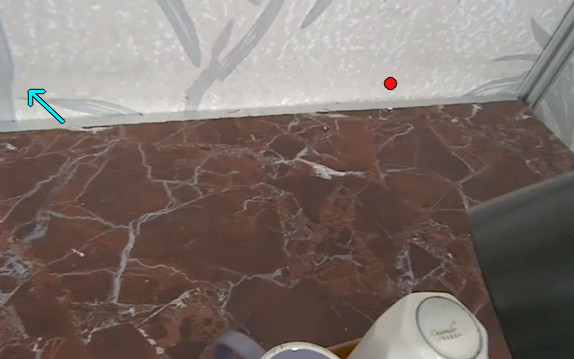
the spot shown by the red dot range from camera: 73.7 cm
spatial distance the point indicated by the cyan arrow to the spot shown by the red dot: 48.1 cm
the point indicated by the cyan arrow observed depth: 52.0 cm
